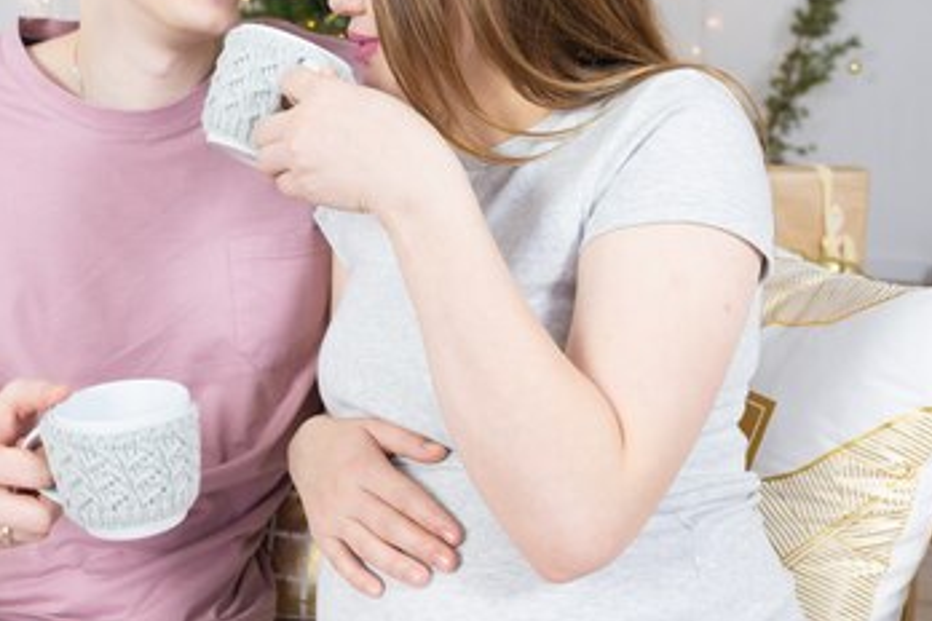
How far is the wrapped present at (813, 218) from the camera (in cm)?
164.3
